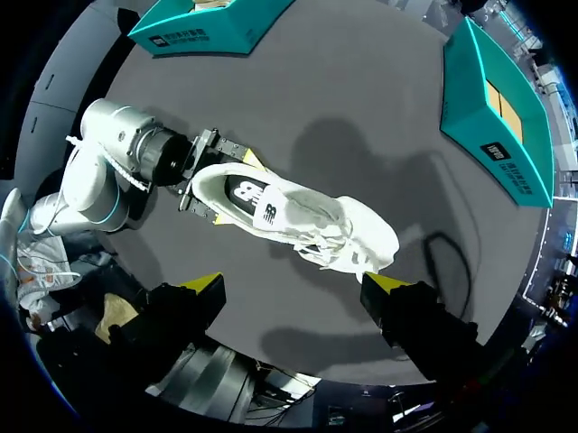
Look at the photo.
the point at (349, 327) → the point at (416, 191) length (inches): 11.0
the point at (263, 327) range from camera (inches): 12.7
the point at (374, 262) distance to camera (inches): 9.0
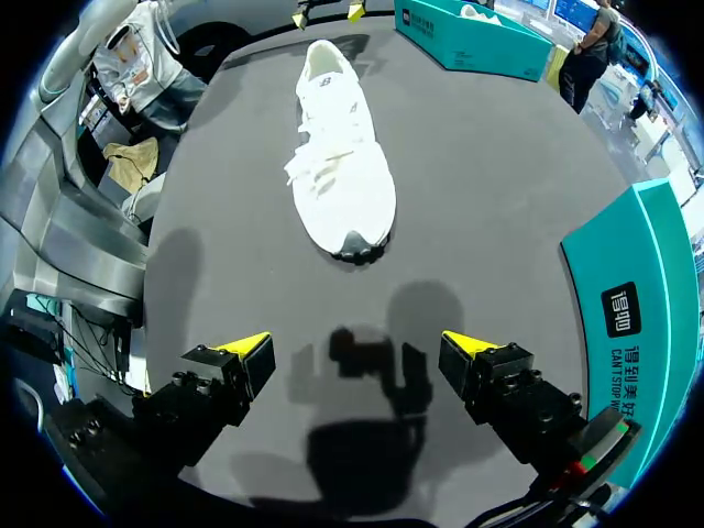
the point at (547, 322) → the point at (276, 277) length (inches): 12.1
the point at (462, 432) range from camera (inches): 6.4
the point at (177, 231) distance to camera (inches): 11.1
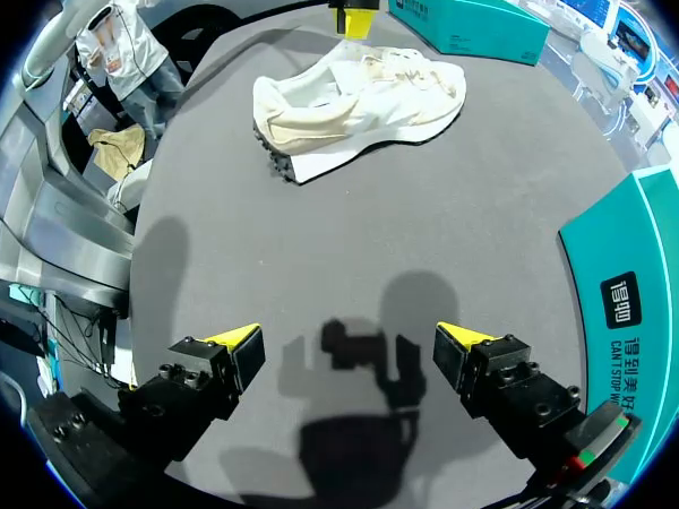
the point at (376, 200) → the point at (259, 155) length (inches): 6.8
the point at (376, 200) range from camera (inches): 9.8
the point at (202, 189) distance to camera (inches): 11.5
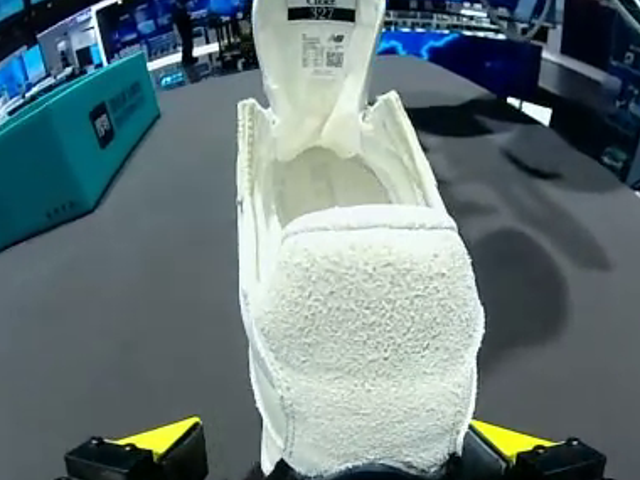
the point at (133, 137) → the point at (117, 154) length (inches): 3.0
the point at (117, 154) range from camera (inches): 16.9
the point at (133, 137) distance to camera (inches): 19.4
